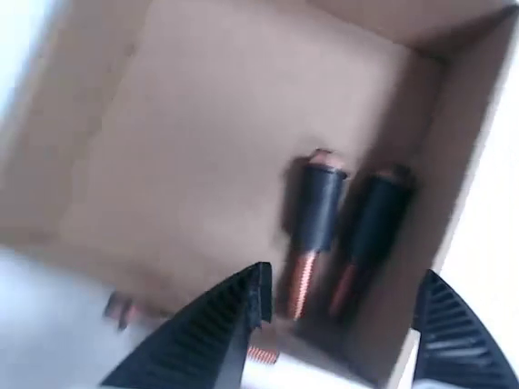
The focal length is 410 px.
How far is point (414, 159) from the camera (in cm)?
19.5
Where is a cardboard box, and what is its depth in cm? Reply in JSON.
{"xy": [162, 118], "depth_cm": 18.8}
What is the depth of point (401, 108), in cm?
19.6
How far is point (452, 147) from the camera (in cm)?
16.7
